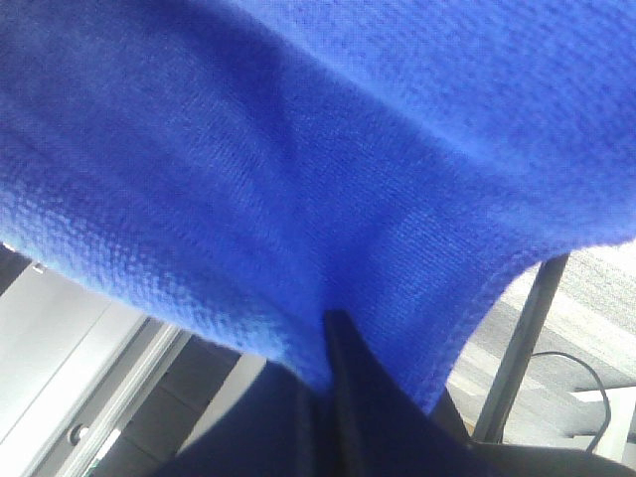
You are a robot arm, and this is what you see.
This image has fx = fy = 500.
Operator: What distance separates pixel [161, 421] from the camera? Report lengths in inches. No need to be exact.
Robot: approximately 13 in
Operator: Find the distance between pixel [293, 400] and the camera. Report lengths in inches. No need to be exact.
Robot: approximately 3 in
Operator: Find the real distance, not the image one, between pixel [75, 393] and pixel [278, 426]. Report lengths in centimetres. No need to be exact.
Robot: approximately 34 cm
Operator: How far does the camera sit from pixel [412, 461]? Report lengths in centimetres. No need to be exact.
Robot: approximately 6 cm
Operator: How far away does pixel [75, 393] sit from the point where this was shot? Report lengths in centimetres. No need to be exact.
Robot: approximately 36 cm
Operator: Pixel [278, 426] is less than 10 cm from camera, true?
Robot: yes
